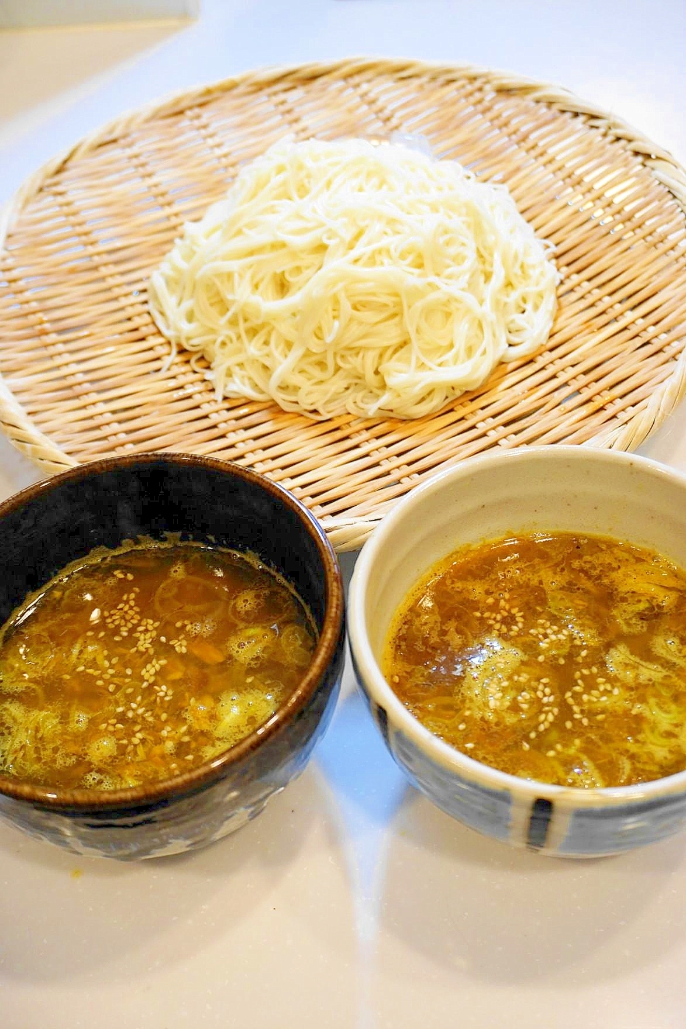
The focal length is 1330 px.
Query: How far away does the pile of noodles sit from the point where this was shot (centimeters)? Round it. Leave out the unit.
Result: 58
Query: Estimate the actual length of the pile of noodles. Use centimeters. Round it. Leave out the unit.
Result: 18
